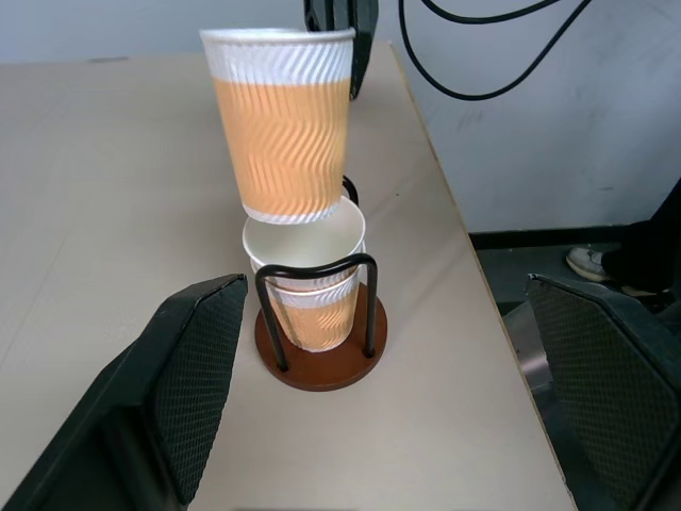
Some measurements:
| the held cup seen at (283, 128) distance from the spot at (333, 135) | 2.6 cm. |
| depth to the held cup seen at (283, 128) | 19.0 cm. |
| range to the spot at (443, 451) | 27.1 cm. |
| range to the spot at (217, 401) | 8.3 cm. |
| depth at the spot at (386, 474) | 26.4 cm. |
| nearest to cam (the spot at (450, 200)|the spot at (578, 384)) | The spot at (578, 384). |
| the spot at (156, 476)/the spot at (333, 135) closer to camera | The spot at (156, 476). |
